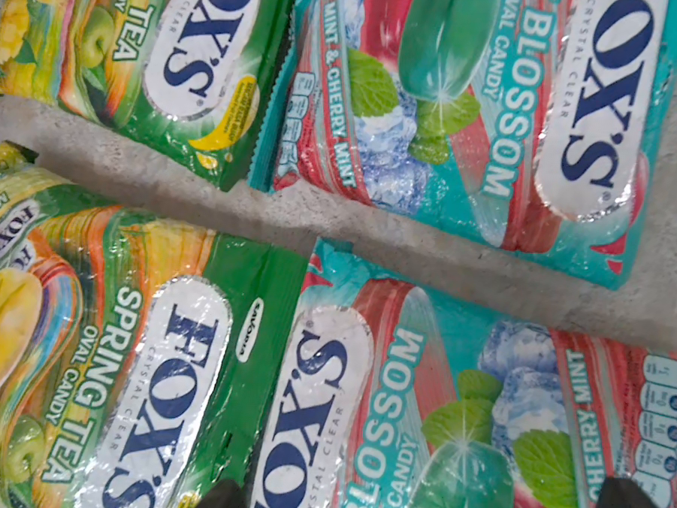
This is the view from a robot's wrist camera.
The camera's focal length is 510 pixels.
**Nearer to camera: the spot at (x=255, y=387), or the spot at (x=518, y=403)?**
the spot at (x=518, y=403)

**How far does the spot at (x=503, y=228) lie from the point of view of this shot? Answer in centimetres.**
about 17.3 cm

**quick q: the spot at (x=519, y=161) farther from cam than the spot at (x=264, y=384)?**
no

**Please report the distance between the lens and the spot at (x=223, y=50). Answer in centimetres.**
about 21.5 cm

**For this image, determine the depth of the spot at (x=188, y=380). Answer in centimetres.**
about 21.1 cm

**Give an estimate of the distance between the spot at (x=503, y=228) and the spot at (x=255, y=387). Answer in centimetres.**
about 10.9 cm

**Determine the distance from the spot at (x=264, y=384) to the spot at (x=223, y=50). Answer in centimetres.**
about 12.7 cm

